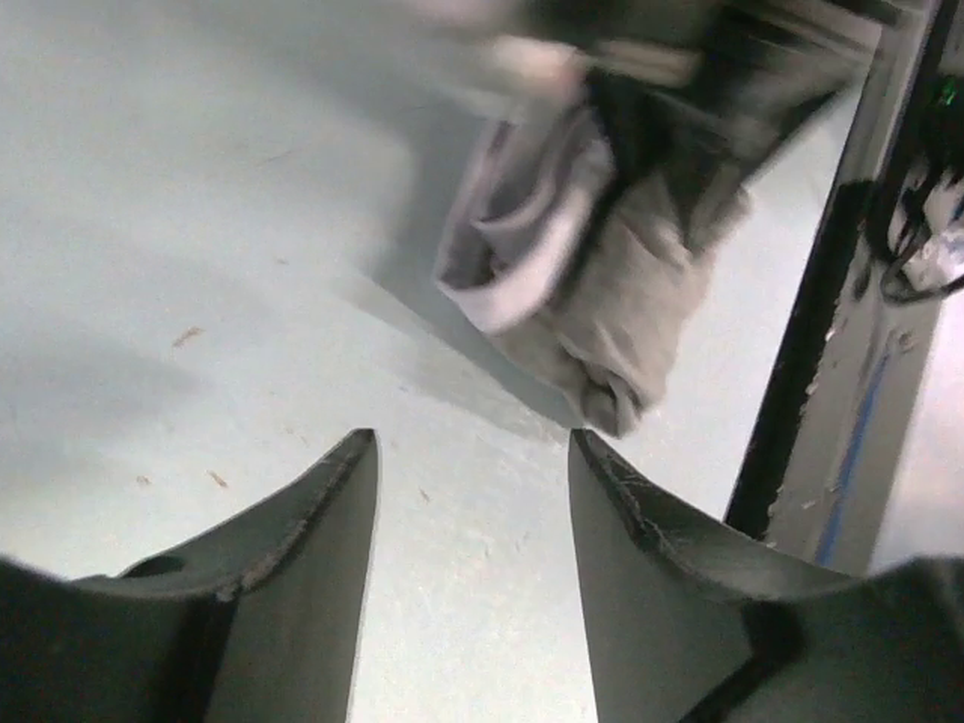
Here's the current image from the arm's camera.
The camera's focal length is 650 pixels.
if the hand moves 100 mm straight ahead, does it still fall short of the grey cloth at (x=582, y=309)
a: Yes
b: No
b
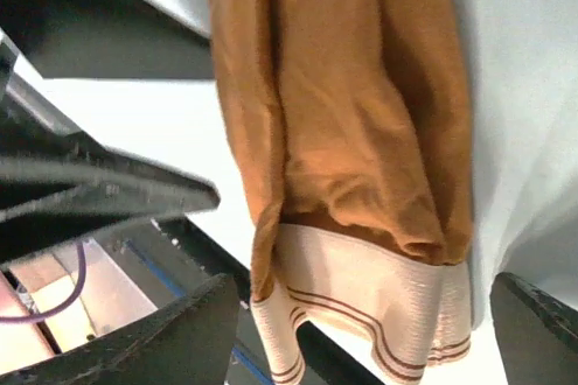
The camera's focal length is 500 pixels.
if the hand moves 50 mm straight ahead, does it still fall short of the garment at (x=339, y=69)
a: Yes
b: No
b
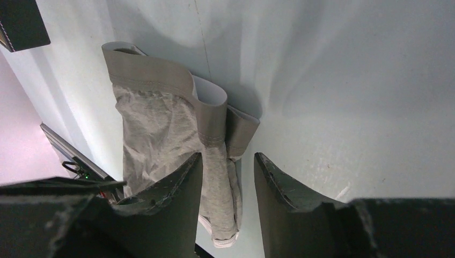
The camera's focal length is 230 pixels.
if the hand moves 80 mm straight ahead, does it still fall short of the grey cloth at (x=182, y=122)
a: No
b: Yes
a
